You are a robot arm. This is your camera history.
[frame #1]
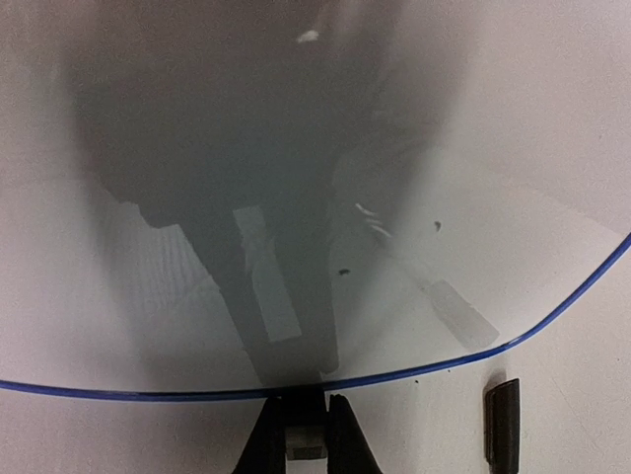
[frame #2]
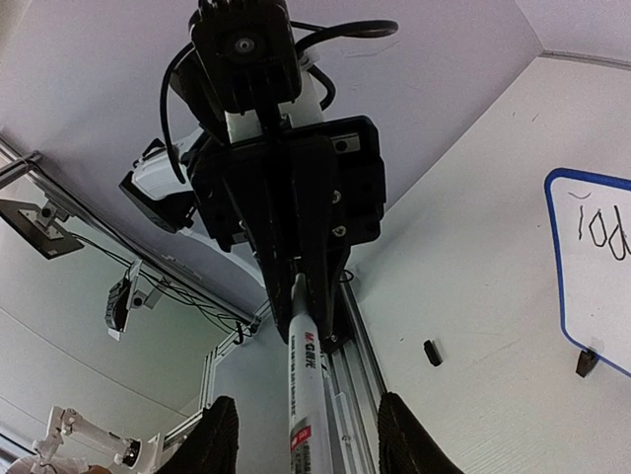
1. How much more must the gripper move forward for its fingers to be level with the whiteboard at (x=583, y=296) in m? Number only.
0.12
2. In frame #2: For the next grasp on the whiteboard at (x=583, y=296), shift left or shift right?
right
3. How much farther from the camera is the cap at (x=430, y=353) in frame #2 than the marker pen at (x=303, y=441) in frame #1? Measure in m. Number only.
0.36
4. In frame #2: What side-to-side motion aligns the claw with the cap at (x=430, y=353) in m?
0.18 right
